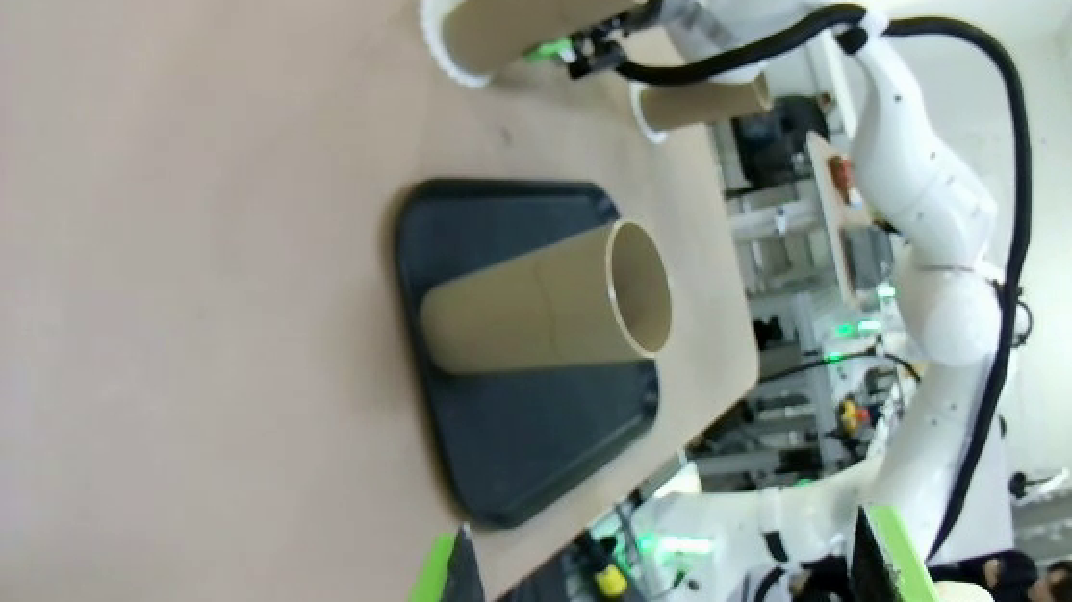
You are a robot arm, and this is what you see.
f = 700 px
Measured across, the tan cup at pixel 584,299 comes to 7 cm.
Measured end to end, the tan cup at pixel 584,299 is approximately 17 cm.
